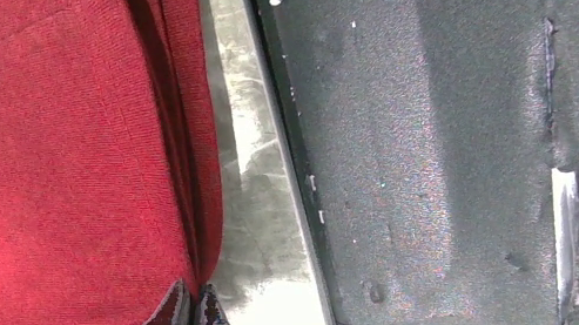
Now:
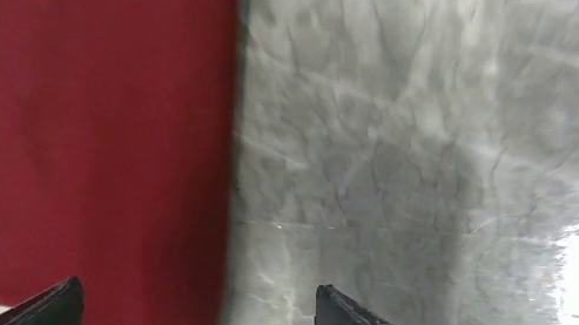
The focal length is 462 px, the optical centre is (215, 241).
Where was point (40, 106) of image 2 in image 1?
out of view
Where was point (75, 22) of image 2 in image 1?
out of view
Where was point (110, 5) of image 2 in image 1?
out of view
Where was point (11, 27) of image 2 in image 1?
out of view
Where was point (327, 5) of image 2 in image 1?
out of view
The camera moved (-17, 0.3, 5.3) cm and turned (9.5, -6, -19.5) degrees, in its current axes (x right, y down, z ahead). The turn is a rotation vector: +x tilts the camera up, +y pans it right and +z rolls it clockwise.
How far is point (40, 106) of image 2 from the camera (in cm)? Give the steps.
In image 1: out of view, so can't triangulate
Depth by eye: about 20.1 cm
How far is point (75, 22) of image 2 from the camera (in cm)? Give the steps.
In image 1: out of view, so can't triangulate
Depth by eye: about 18.7 cm
